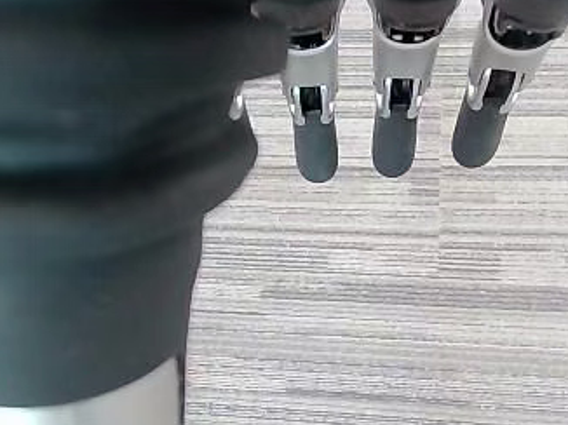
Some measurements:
Find the depth of pixel (140, 356). (in centimetres) Reply in plain English.
=> Pixel (140, 356) has a depth from the camera of 6.1 cm.
Find the depth of pixel (107, 35). (in centimetres) Reply in plain English.
=> Pixel (107, 35) has a depth from the camera of 4.9 cm.
Find the depth of pixel (316, 335). (in centimetres) Reply in plain English.
=> Pixel (316, 335) has a depth from the camera of 55.4 cm.
Find the depth of pixel (486, 75). (in centimetres) Reply in plain English.
=> Pixel (486, 75) has a depth from the camera of 15.2 cm.
Find the depth of pixel (143, 356). (in centimetres) Reply in plain English.
=> Pixel (143, 356) has a depth from the camera of 6.1 cm.
Find the depth of pixel (499, 319). (in centimetres) Reply in plain English.
=> Pixel (499, 319) has a depth from the camera of 53.9 cm.
